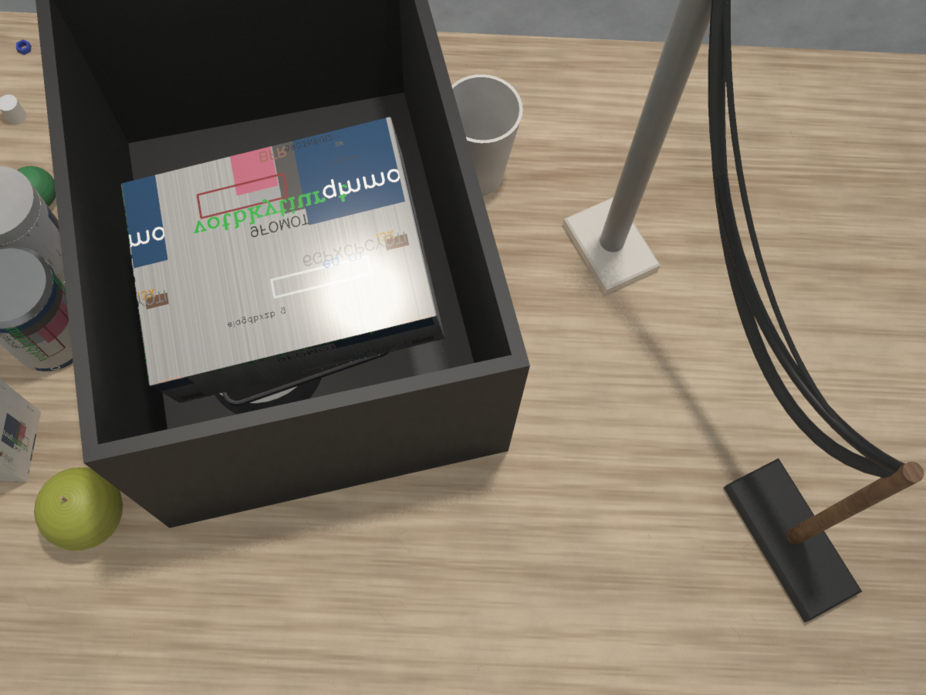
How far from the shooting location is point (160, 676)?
2.618 ft

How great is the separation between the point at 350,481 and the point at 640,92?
502 millimetres

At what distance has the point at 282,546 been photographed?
0.839 m

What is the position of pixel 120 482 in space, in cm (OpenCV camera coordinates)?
(-24.1, 9.5, 69.3)

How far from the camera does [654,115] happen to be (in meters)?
0.727

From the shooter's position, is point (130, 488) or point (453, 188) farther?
point (453, 188)

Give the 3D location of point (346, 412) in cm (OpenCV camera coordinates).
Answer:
(-8.0, 4.4, 66.9)

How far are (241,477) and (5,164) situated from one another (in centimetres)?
45.0

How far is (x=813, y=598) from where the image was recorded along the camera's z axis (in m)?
0.819

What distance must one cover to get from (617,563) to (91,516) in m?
0.436

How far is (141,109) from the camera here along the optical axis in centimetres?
93.3

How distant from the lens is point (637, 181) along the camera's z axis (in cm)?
81.1

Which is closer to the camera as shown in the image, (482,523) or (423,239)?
(482,523)

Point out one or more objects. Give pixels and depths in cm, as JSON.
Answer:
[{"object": "cup", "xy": [488, 120], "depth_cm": 93.6}, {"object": "box", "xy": [278, 262], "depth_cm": 72.9}]

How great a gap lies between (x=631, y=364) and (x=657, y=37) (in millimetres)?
742

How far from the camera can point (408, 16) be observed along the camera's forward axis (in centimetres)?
83.7

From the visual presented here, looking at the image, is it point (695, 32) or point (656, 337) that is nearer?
point (695, 32)

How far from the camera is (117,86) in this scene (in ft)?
2.936
